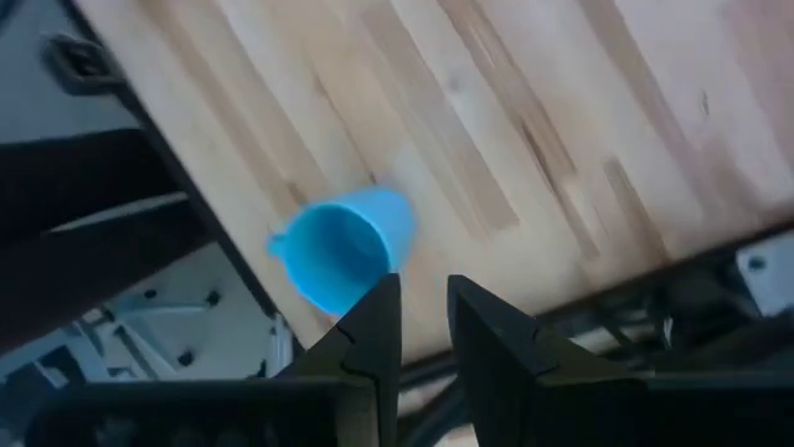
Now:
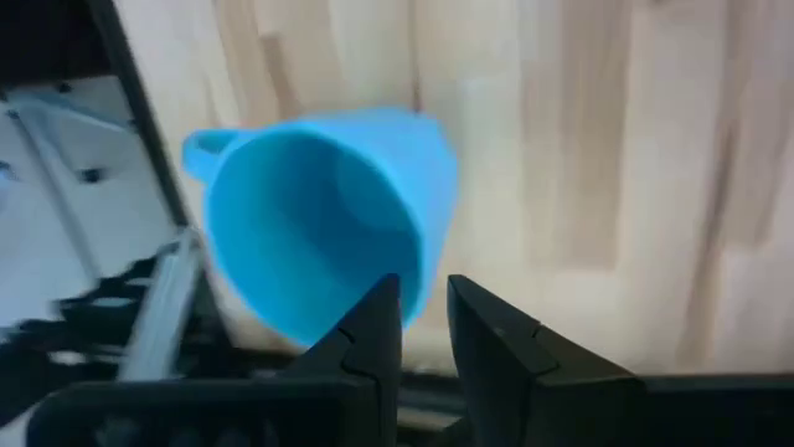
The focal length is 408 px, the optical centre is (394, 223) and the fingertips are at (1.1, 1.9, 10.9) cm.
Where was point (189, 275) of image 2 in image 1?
[287, 344]
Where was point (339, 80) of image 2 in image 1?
[329, 186]
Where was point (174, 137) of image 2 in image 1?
[253, 250]
